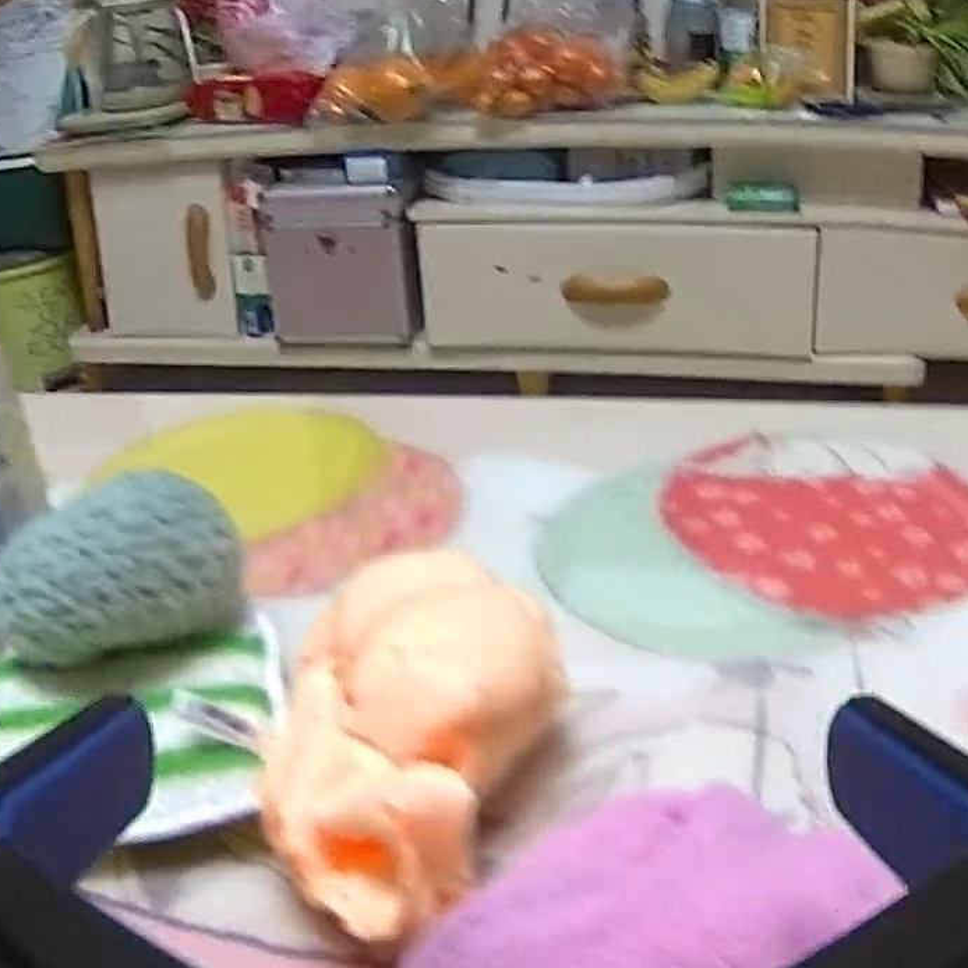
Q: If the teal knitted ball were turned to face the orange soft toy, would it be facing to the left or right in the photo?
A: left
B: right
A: B
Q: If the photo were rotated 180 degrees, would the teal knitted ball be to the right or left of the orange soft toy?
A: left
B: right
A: B
